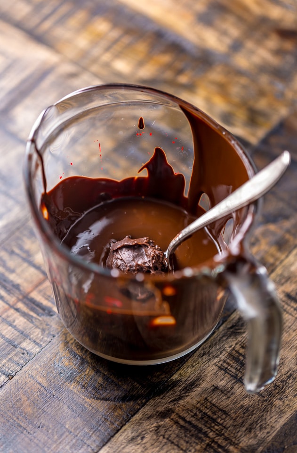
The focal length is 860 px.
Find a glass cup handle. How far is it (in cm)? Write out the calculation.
Pixel: (256, 318)
Endpoints: (247, 257), (267, 383)
Size in the image = √((267 − 247)² + (383 − 257)²) = 128 px
Real size ≈ 5.5 cm
Distance = focal length × real size ÷ size in the image = 860 × 5.5 ÷ 128 = 37.0 cm
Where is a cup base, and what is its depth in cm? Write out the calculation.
Pixel: (148, 361)
Endpoints: (84, 347), (211, 333)
Size in the image = √((211 − 84)² + (347 − 333)²) = 128 px
Real size ≈ 6.5 cm
Distance = focal length × real size ÷ size in the image = 860 × 6.5 ÷ 128 = 43.7 cm
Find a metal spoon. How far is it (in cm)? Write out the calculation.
Pixel: (236, 199)
Endpoints: (164, 253), (289, 159)
Size in the image = √((289 − 164)² + (253 − 159)²) = 156 px
Real size ≈ 7.4 cm
Distance = focal length × real size ÷ size in the image = 860 × 7.4 ÷ 156 = 40.8 cm
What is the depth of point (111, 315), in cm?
40.1
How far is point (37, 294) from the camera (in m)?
0.47
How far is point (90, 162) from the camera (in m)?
0.49
